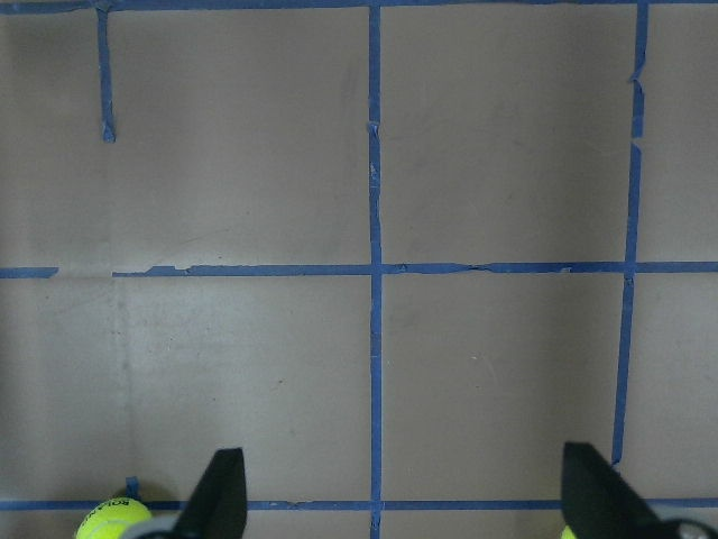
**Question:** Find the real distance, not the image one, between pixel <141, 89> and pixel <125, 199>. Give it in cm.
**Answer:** 10.1

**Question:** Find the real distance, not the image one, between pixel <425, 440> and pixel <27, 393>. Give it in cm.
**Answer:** 39.5

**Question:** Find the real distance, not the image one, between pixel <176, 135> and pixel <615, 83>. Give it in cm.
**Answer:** 39.9

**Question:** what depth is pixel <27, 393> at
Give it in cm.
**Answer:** 50.8

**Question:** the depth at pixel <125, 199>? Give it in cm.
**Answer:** 48.2

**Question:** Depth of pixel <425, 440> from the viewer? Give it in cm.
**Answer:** 51.1

